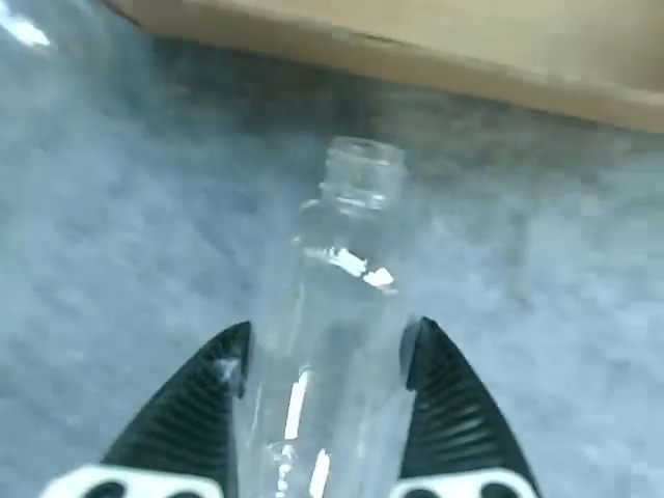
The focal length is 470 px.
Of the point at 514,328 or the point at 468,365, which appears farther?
the point at 514,328

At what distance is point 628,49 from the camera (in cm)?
11.4

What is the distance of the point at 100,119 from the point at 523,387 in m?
0.134

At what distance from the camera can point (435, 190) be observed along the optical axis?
12.1 cm

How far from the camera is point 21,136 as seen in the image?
12.1 cm

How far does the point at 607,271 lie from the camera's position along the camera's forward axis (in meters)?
0.124

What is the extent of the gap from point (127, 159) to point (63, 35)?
1.32 inches

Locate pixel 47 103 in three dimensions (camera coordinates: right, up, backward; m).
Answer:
(-0.076, 0.037, -0.120)

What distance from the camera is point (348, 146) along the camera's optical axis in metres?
0.120

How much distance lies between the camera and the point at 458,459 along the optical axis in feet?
0.269

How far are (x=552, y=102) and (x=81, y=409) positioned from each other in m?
0.151

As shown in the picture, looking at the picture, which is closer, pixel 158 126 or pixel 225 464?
pixel 225 464

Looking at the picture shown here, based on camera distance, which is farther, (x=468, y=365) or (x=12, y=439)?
(x=12, y=439)

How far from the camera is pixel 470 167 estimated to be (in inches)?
4.73

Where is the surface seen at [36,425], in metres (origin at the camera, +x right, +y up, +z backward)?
(-0.090, -0.052, -0.137)

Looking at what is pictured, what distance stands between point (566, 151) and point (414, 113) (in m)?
0.040

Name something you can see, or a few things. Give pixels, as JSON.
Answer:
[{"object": "clear uncapped bottle", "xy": [347, 259]}, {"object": "cardboard box", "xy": [415, 43]}]

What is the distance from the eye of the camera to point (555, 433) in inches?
5.31
